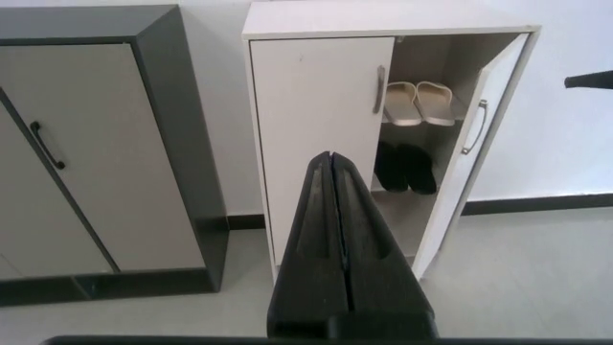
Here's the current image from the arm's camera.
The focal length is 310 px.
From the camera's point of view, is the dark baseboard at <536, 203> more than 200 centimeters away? no
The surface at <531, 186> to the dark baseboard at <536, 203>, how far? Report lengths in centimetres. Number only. 8.7
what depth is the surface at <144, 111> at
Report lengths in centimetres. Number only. 59.5
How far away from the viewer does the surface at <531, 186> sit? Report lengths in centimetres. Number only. 126.2
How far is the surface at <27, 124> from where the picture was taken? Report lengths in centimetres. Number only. 60.9
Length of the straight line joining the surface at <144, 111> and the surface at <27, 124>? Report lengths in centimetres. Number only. 23.0
